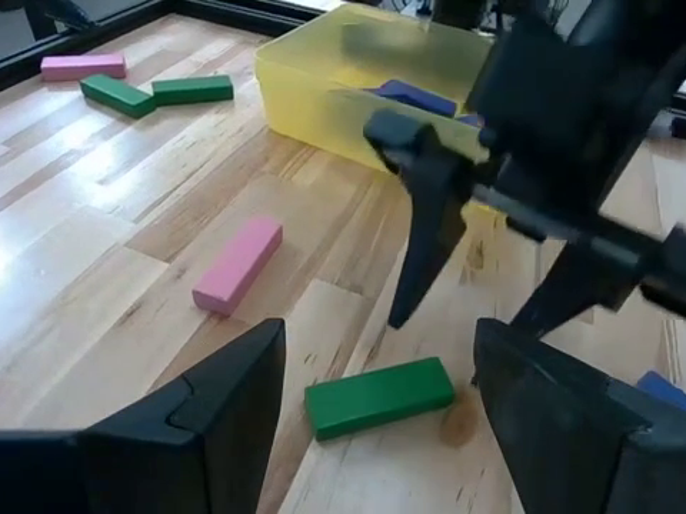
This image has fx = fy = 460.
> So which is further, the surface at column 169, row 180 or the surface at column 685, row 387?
surface at column 169, row 180
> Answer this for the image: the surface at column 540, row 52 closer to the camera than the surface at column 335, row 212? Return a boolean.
True
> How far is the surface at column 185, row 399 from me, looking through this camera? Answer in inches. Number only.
2.6
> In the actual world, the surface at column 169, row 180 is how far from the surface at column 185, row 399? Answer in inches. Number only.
12.8
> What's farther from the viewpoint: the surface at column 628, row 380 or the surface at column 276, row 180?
surface at column 276, row 180
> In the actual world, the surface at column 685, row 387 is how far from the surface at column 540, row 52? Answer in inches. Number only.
8.8
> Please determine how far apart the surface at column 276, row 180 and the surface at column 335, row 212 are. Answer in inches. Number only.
2.3
